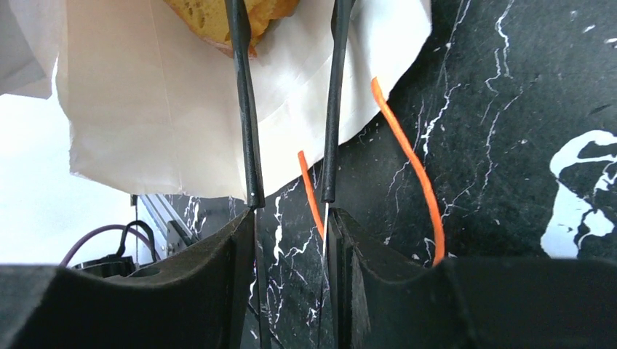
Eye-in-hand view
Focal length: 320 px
Relative to where the hand is now, is the bread left or right?
1. left
2. right
1

Is the paper bag at column 148, row 92 less than 18 cm away from the gripper tips or not?
1. Yes
2. No
1

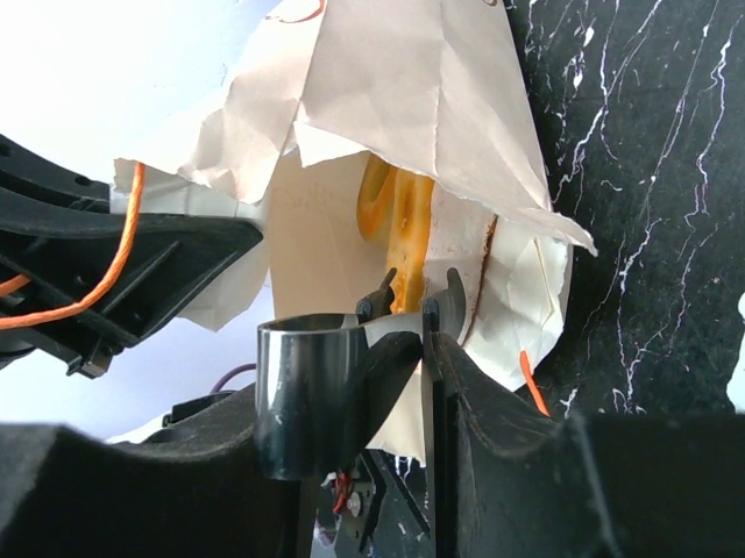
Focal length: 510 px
Is the paper bag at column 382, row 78 less than 4.3 cm away from the gripper tips or not?
1. Yes
2. No
2

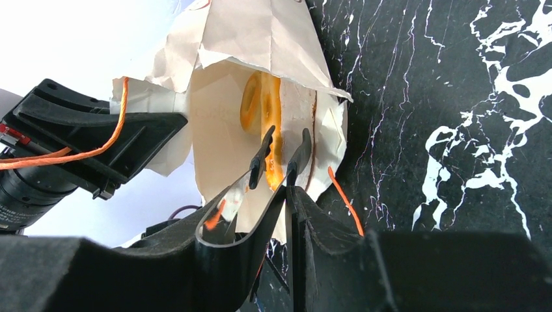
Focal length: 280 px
Is the paper bag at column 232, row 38 less than 17 cm away from the gripper tips or not?
1. No
2. Yes
2

